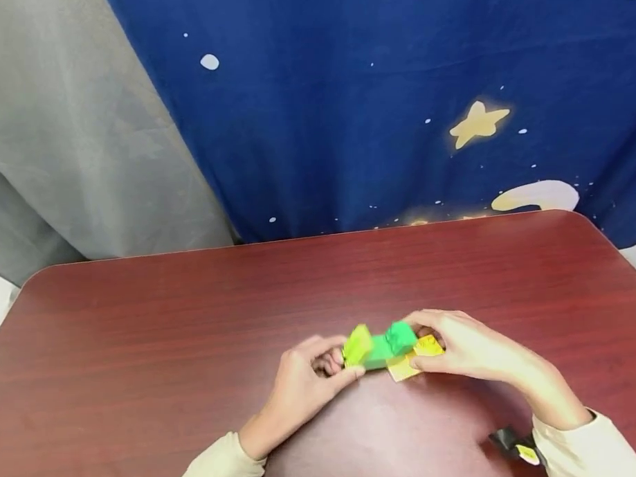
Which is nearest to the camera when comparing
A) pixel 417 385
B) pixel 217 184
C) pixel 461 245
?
pixel 417 385

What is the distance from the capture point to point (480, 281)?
508 mm

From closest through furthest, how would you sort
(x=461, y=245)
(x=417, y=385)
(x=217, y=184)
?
(x=417, y=385)
(x=217, y=184)
(x=461, y=245)

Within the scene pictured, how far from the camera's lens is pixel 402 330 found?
38.5 cm

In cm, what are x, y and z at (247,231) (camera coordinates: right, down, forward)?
(-12.5, -1.3, 57.0)

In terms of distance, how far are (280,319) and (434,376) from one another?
0.735ft

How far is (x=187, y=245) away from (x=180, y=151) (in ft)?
0.729

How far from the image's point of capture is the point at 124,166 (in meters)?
0.428

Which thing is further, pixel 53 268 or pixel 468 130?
pixel 53 268

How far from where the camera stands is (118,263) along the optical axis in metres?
0.585

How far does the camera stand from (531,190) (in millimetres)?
562

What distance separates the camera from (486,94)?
40.9cm

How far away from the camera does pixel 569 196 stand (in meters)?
0.573

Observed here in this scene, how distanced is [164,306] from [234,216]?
7.54 inches

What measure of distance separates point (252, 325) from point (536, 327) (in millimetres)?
398

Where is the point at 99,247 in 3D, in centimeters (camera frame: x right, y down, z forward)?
(-39.1, 1.8, 57.5)

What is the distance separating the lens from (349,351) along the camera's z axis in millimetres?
387

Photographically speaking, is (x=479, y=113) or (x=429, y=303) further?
(x=429, y=303)

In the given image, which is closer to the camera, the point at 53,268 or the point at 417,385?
the point at 417,385

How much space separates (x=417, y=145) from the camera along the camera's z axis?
0.446m

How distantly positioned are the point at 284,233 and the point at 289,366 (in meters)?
0.285

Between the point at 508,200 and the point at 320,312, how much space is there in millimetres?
392

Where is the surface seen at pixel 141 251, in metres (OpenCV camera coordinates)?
(-0.316, 0.025, 0.579)
